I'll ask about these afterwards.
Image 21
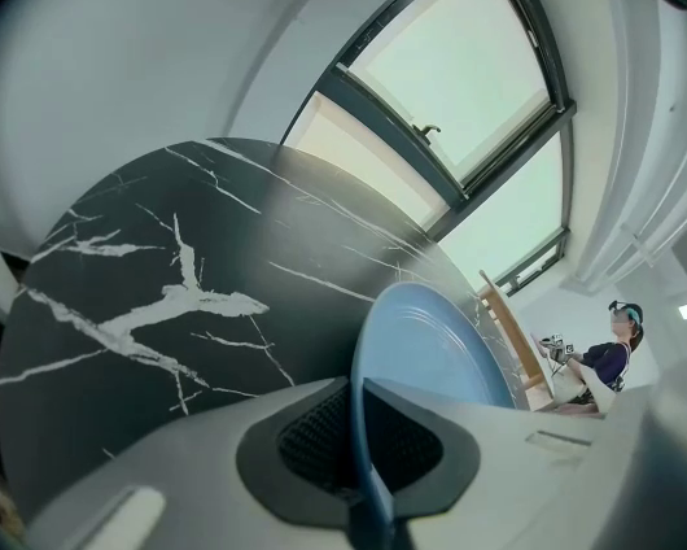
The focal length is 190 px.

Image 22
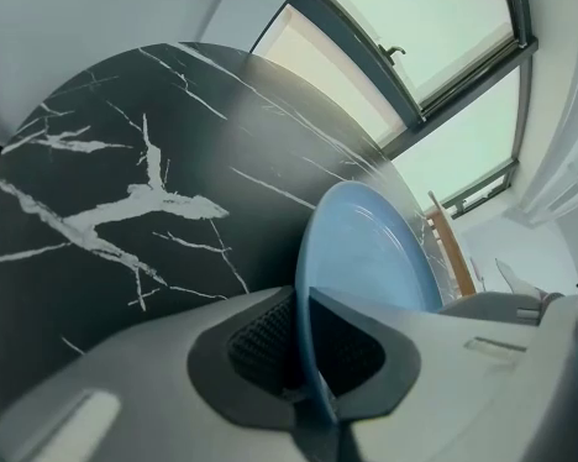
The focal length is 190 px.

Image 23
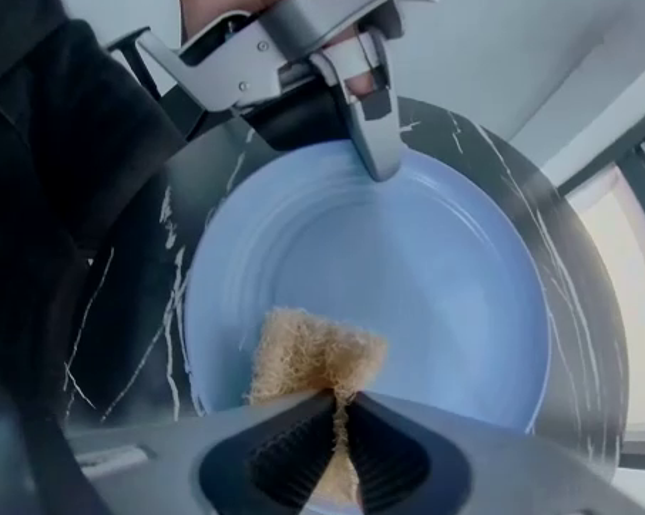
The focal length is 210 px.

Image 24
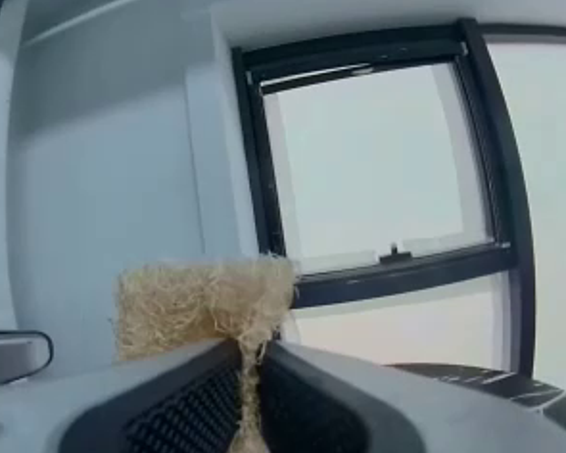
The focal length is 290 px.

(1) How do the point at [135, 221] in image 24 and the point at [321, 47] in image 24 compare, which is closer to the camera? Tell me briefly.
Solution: The point at [135, 221] in image 24 is in front.
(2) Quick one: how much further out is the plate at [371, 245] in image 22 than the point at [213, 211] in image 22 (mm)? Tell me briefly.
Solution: Around 73mm deeper.
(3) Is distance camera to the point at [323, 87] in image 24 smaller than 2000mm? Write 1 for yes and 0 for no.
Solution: 1
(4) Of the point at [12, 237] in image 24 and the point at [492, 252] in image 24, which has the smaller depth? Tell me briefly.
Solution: Looks like the point at [12, 237] in image 24.
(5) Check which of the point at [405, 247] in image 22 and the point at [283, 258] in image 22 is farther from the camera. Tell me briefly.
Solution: The point at [405, 247] in image 22 is further.
